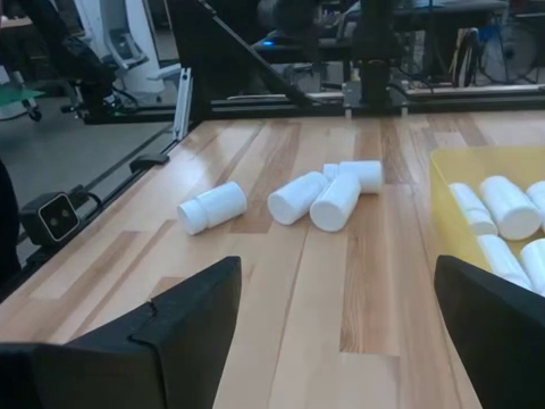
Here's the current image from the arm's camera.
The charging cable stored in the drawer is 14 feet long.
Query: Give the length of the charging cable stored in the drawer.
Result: 14 feet
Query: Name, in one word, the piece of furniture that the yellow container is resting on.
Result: Table
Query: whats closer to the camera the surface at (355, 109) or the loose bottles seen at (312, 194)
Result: The loose bottles seen at (312, 194)
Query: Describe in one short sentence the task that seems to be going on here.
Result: White bottles are being moved between the wooden surface and a yellow bin.
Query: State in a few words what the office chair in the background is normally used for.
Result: Sitting at a desk
